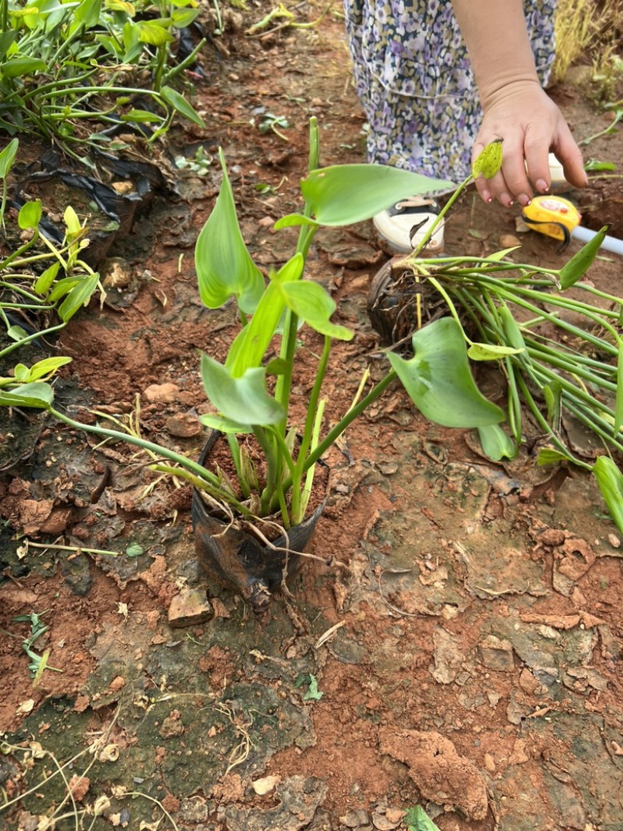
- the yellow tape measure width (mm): 56
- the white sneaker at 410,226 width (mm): 91
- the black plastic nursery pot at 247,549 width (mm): 107
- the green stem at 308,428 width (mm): 7
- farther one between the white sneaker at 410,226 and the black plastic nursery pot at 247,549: white sneaker
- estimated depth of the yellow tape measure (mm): 1134
